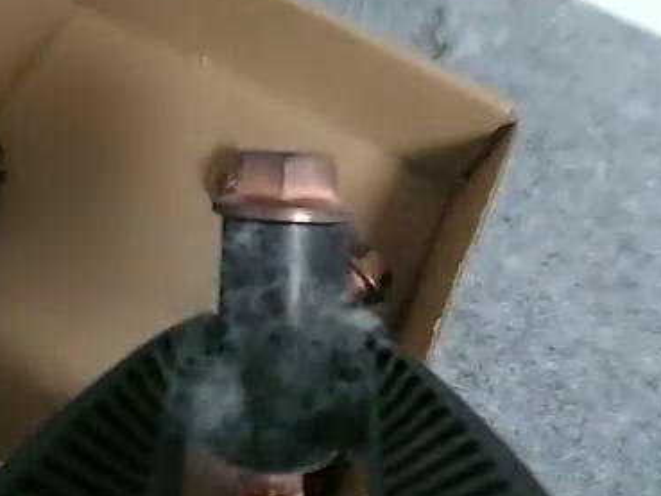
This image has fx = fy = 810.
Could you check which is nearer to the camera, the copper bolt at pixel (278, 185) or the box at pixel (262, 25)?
the copper bolt
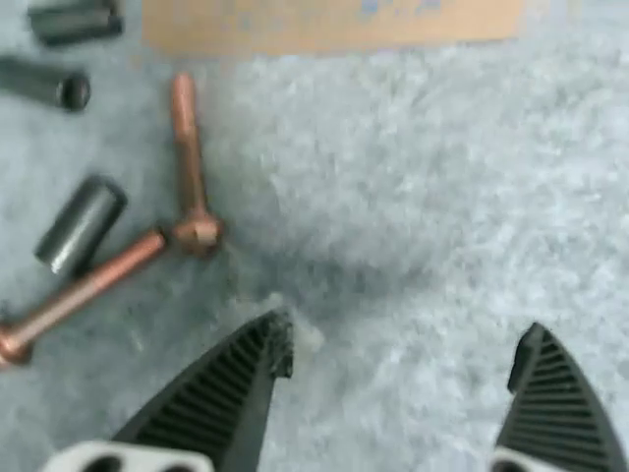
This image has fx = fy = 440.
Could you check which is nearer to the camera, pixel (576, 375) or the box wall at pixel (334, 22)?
pixel (576, 375)
